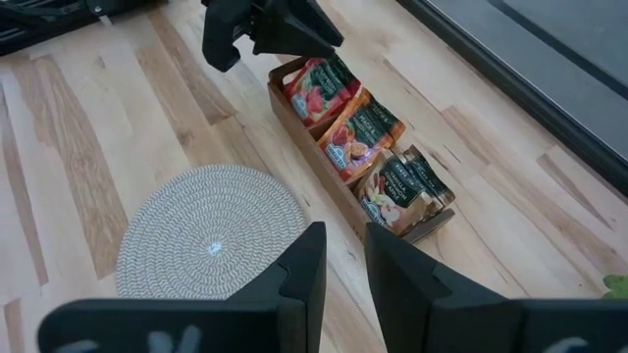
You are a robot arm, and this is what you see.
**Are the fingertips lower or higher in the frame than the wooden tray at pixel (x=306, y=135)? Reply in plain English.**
The fingertips are lower in the frame.

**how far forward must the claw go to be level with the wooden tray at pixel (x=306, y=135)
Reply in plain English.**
That'd be 24.3 centimeters.

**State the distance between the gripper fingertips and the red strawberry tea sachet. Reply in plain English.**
Around 27.3 centimeters, I'd say.

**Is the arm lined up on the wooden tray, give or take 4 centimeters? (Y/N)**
Y

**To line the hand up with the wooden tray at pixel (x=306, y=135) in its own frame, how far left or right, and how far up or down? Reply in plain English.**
You'd move 2.0 centimeters to the left and 2.2 centimeters down.

